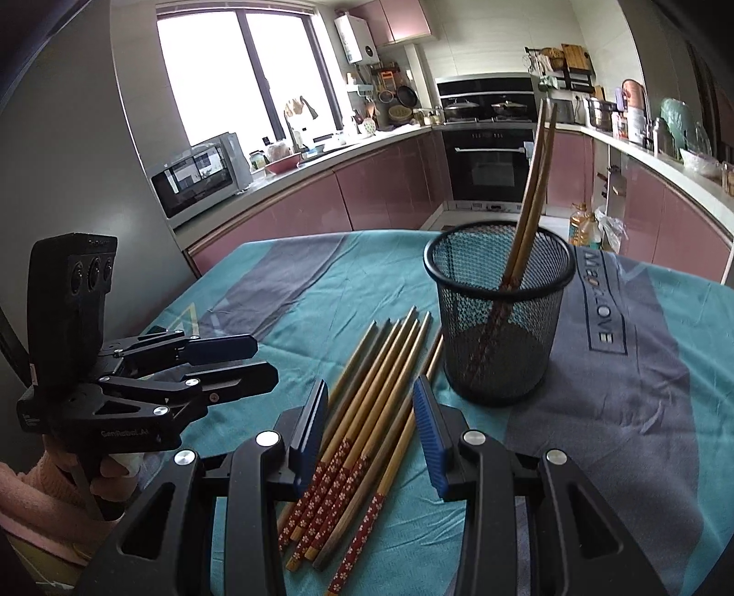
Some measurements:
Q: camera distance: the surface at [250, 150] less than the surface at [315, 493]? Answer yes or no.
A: no
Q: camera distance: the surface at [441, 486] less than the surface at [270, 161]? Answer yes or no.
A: yes
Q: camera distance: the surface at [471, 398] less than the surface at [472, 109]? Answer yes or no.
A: yes
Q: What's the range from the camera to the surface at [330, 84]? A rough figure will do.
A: roughly 1.7 meters
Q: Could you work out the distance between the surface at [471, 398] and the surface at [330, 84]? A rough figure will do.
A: roughly 2.5 meters
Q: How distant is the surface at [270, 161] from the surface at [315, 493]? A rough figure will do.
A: roughly 1.6 meters
